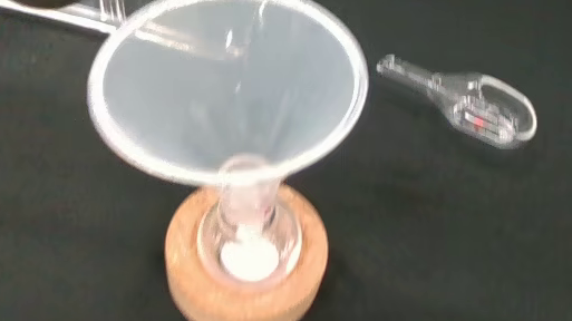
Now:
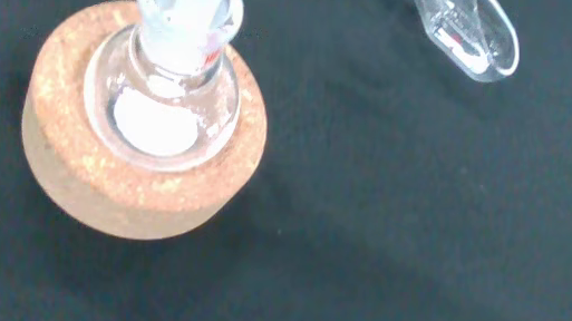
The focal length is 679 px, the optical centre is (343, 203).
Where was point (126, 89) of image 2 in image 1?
[225, 243]
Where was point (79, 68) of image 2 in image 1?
[192, 238]
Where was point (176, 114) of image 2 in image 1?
[260, 249]
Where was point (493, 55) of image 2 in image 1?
[513, 124]
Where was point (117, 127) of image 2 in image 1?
[225, 269]
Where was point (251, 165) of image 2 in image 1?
[320, 268]
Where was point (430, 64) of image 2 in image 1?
[460, 147]
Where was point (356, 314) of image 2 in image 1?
out of view
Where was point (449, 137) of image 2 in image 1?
[489, 201]
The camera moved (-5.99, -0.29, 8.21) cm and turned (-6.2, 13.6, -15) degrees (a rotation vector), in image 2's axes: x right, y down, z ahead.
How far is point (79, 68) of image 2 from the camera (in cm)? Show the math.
Same point in image 1: (192, 238)
Lens distortion: small
With the camera's turn undone = (192, 238) rotated by (6.2, -13.6, 15) degrees = (16, 98)
Shift in x = 16 - 79 = -63 px
Pixels from centre = 16 - 343 = -327 px
Depth = (focal length * move right - pixels from centre * move ahead) / shift = (679 * (-5.99) - (-327) * 8.21) / (-63) = (-4067.21 - (-2684.67)) / (-63) = -1382.54 / (-63) = 21.9 cm
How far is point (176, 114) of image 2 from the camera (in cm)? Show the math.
Same point in image 1: (260, 249)
Lens distortion: small
With the camera's turn undone = (260, 249) rotated by (6.2, -13.6, 15) degrees = (90, 130)
Shift in x = 90 - 176 = -86 px
Pixels from centre = 90 - 343 = -253 px
Depth = (focal length * move right - pixels from centre * move ahead) / shift = (679 * (-5.99) - (-253) * 8.21) / (-86) = (-4067.21 - (-2077.13)) / (-86) = -1990.08 / (-86) = 23.1 cm
